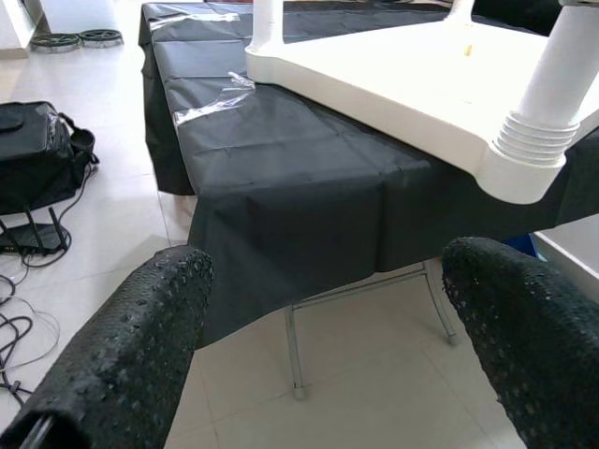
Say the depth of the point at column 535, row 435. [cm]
I'd estimate 6.9 cm.
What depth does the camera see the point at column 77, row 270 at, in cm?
Its depth is about 115.6 cm.
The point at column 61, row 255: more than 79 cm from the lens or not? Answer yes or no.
Yes.
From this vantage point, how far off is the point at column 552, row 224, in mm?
Close to 427 mm.
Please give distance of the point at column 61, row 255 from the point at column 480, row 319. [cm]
Just about 138.3 cm.
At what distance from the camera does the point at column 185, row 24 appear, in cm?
The camera is 70.5 cm from the point at column 185, row 24.
